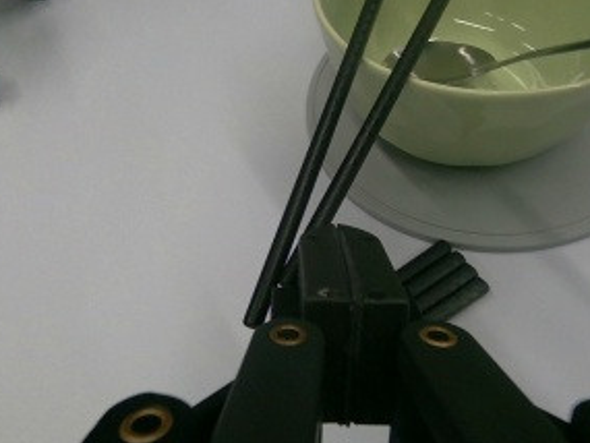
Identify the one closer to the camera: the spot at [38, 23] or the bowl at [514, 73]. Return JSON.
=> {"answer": "bowl at [514, 73]"}
